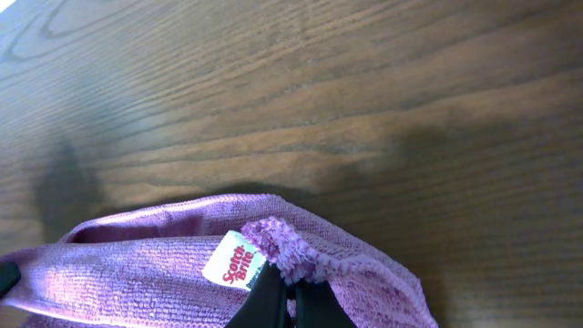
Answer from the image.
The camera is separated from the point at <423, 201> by 13.6cm.
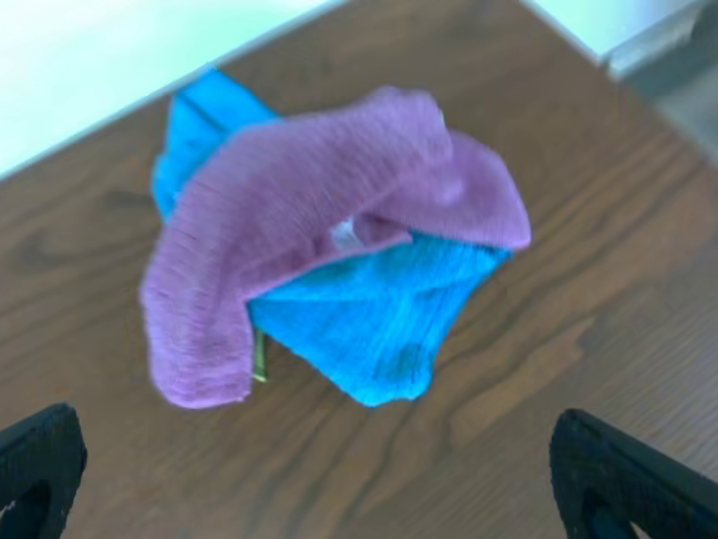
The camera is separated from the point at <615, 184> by 35.8cm.
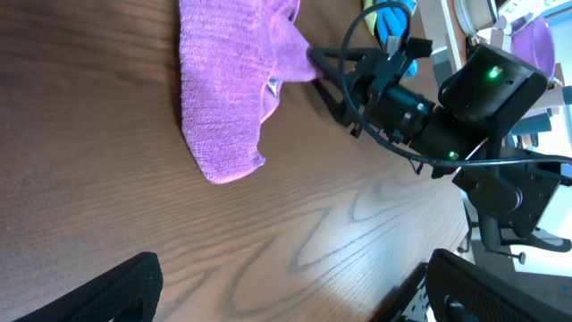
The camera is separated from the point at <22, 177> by 19.1cm.
